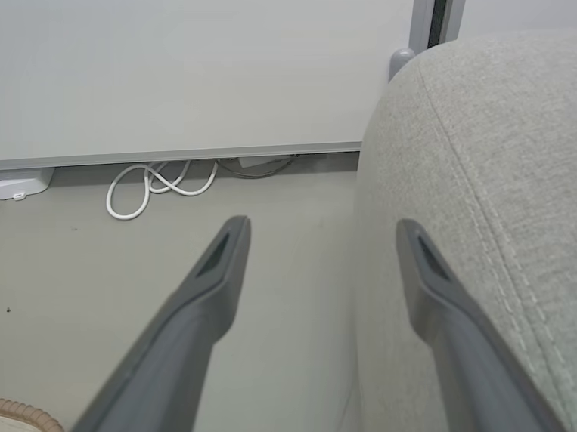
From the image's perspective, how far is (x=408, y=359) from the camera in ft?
0.551

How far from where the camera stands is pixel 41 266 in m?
0.618

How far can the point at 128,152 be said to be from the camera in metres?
0.692

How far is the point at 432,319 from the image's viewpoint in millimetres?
76

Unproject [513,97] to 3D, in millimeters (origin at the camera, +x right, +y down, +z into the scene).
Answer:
(122, -65, 188)

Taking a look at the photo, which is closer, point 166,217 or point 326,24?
point 326,24

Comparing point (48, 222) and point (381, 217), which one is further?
point (48, 222)

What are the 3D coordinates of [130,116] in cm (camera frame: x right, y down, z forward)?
(-26.4, -16.6, 64.0)

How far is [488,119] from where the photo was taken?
0.183 meters

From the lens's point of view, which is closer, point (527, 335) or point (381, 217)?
point (527, 335)

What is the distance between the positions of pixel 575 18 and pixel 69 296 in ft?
2.806

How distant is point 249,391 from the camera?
441 millimetres

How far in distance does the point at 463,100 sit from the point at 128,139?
0.604 meters

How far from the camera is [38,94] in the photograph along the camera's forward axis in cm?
61.6

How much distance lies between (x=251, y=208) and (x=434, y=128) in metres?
0.493

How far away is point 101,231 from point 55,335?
19.7 centimetres

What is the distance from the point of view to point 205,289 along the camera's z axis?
8.1 cm
